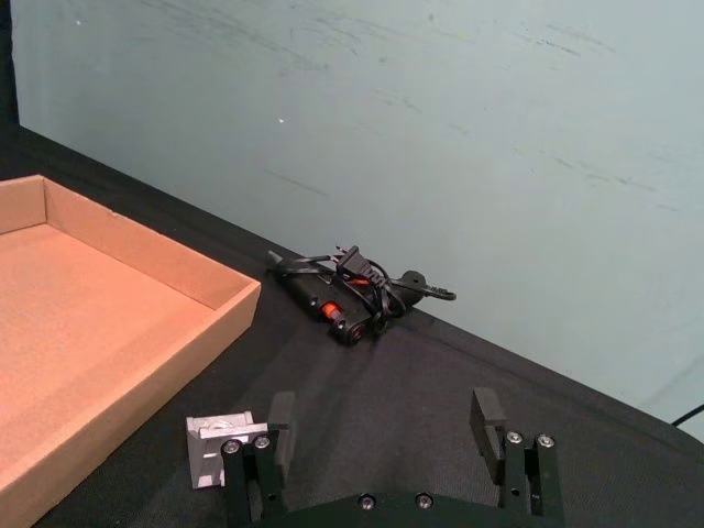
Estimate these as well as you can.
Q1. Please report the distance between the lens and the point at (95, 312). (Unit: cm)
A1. 28.4 cm

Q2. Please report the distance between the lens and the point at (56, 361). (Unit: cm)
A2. 24.4 cm

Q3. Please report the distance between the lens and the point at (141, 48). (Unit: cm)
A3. 73.4 cm

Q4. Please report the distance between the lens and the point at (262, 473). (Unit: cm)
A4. 12.8 cm

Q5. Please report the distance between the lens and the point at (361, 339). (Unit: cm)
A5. 35.4 cm

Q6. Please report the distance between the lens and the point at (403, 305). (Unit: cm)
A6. 36.1 cm

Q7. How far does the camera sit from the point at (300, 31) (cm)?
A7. 64.6 cm

